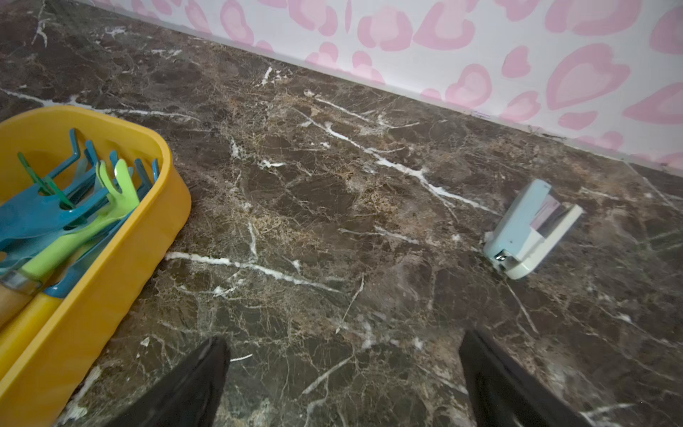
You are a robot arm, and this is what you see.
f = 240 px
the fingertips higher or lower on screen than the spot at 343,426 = higher
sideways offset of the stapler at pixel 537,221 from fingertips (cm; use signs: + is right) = 18.9
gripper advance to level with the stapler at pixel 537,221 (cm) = 14.7
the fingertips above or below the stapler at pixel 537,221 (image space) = below
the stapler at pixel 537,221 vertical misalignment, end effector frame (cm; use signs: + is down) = 2.3
